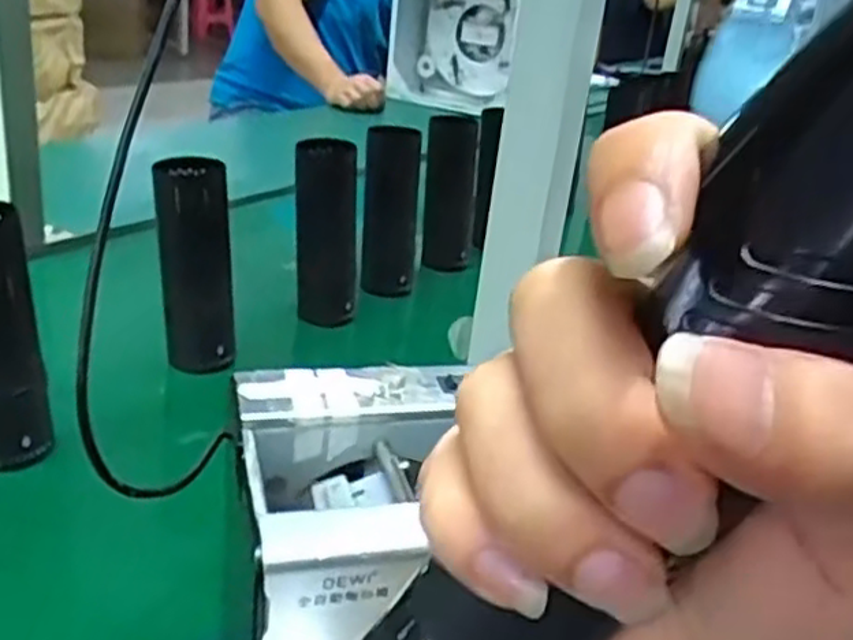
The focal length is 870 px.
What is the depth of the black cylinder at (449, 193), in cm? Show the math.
Edges: (454, 115), (446, 271)
Physical span ≈ 16.7 cm
Apparent span = √((454 - 446)² + (271 - 115)²) = 156 px
Depth = focal length × physical span / apparent span = 870 × 16.7 / 156 = 93.1 cm
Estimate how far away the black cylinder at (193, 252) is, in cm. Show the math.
Edges: (187, 156), (201, 374)
Physical span ≈ 17.0 cm
Apparent span = √((201 - 187)² + (374 - 156)²) = 218 px
Depth = focal length × physical span / apparent span = 870 × 17.0 / 218 = 67.8 cm
